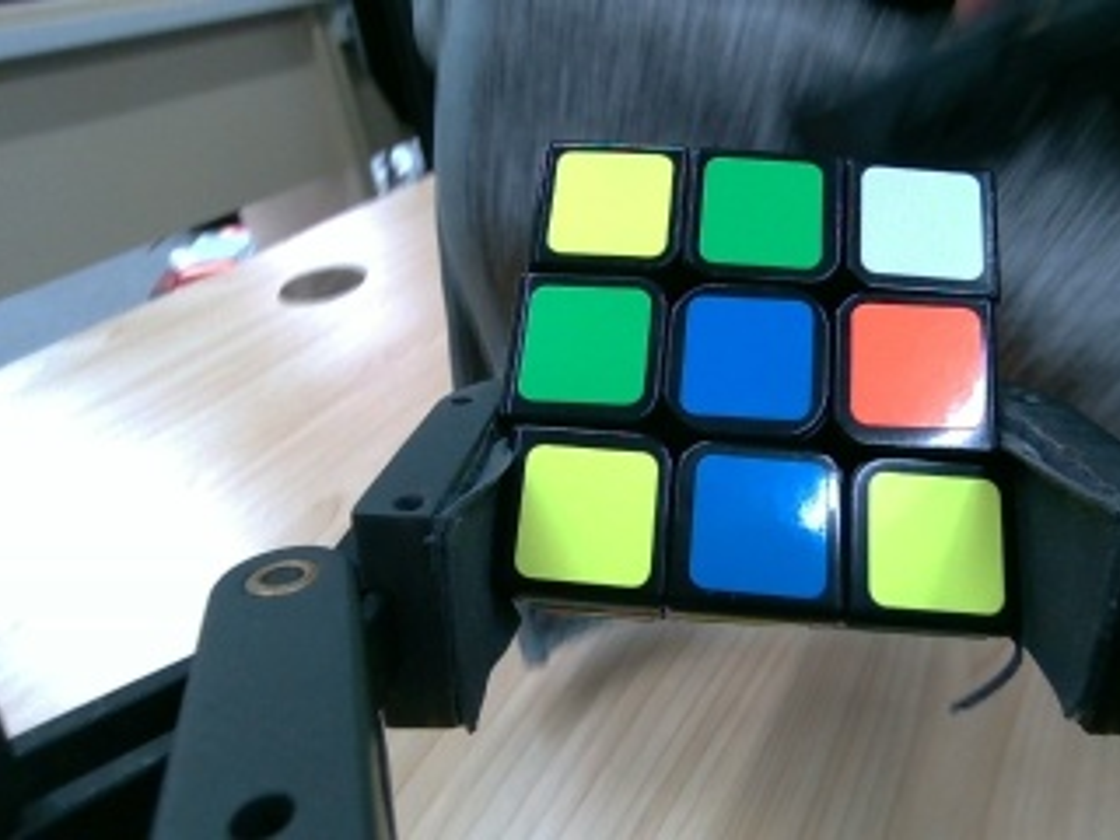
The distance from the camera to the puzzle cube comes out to 9 cm.
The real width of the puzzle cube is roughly 6 cm.
